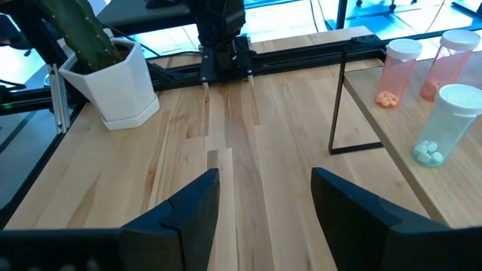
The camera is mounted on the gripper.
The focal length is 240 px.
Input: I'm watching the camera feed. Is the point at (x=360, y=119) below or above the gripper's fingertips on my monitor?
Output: above
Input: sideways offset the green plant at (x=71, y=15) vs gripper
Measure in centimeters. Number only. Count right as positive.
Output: -27.5
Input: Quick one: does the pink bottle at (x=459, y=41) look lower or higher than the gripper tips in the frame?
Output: higher
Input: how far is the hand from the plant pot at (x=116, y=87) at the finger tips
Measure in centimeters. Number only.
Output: 42.2
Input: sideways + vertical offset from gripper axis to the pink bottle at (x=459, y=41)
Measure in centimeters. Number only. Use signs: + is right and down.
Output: (16.9, -5.9)
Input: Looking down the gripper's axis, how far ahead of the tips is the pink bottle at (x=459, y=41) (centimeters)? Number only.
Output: 12.2
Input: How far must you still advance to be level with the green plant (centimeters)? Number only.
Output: 30.8
